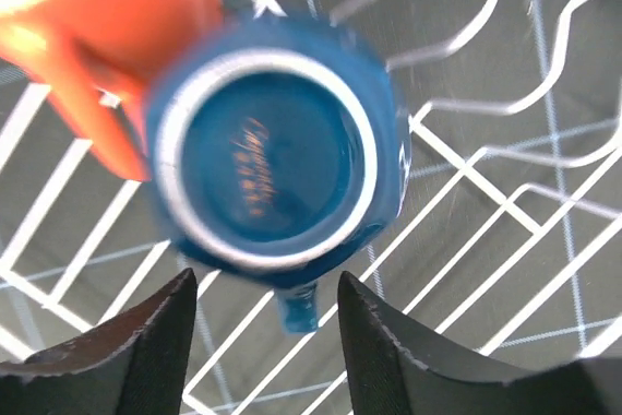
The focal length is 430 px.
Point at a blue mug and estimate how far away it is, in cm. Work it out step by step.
Position in the image: (278, 122)
Edge pixels: (172, 71), (383, 228)
Apparent size = sqrt((383 - 172)^2 + (228 - 71)^2) = 263 px
Physical size ≈ 5.9 cm
Distance from the camera = focal length * physical size / apparent size = 430 * 5.9 / 263 = 9.6 cm
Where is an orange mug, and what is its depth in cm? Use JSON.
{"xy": [87, 30], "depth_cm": 11.2}
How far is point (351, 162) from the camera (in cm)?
9.4
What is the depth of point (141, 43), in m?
0.132
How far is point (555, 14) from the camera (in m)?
0.206
